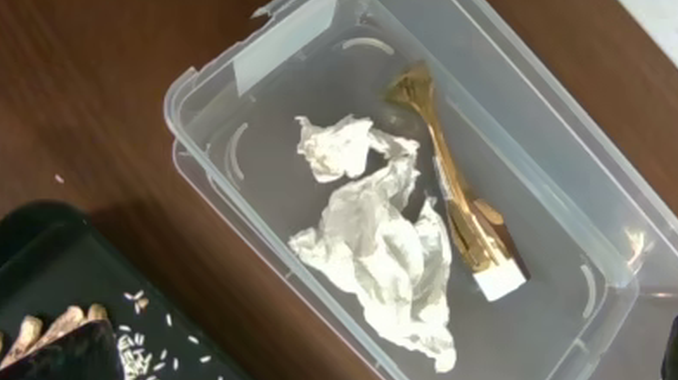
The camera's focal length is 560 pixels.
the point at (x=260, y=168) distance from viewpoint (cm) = 38.8
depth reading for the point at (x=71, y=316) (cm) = 35.8
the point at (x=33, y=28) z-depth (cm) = 38.3
